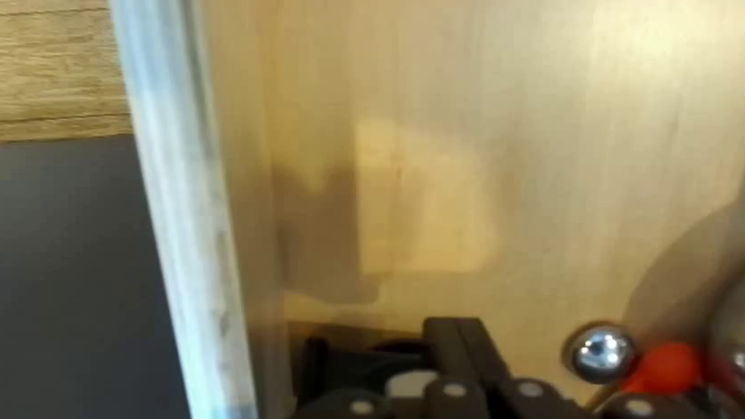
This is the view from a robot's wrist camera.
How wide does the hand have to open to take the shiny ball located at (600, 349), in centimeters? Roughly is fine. 2 centimeters.
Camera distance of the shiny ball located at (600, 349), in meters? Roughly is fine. 0.22 meters.
